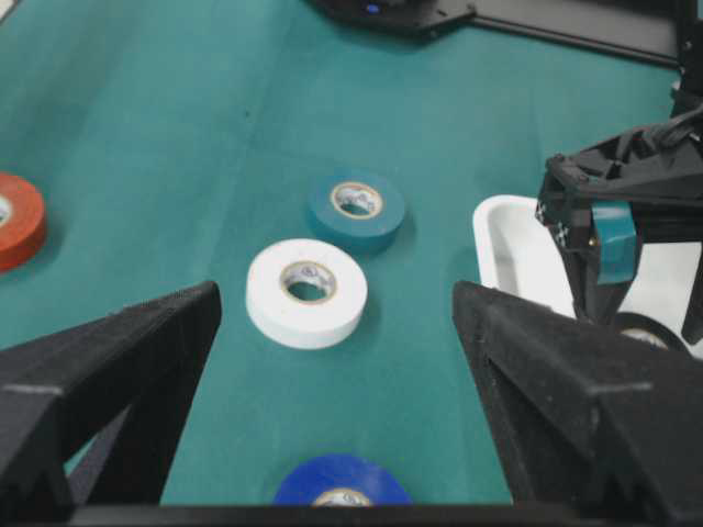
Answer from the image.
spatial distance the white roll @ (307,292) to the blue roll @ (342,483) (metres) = 0.134
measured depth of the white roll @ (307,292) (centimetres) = 45.4
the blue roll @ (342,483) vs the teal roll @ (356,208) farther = teal roll
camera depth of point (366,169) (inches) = 21.5
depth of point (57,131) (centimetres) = 51.6
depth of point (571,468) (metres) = 0.114
